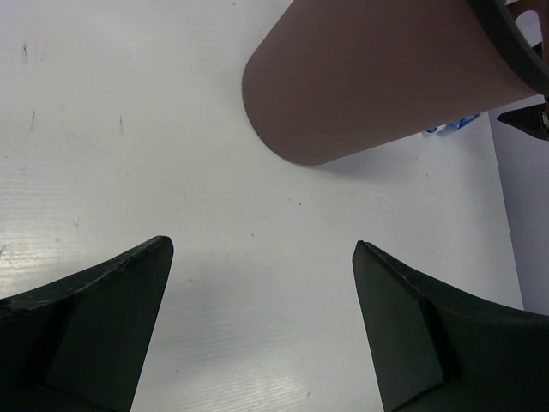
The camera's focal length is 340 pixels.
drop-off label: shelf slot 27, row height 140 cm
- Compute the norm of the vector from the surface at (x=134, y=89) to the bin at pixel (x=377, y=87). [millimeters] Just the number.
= 214
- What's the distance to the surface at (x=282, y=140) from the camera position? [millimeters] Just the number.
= 352
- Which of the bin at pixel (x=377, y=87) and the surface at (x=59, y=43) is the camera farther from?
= surface at (x=59, y=43)
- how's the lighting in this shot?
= it's fairly dim and soft, with a faint sheen on the white surface.
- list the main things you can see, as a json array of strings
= ["brown tapered container", "two black gripper fingers", "scuffed white surface", "small blue and white item"]
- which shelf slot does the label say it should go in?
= slot 27
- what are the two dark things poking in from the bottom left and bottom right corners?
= the gripper's fingers
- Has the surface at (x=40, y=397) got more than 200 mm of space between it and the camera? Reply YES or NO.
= NO
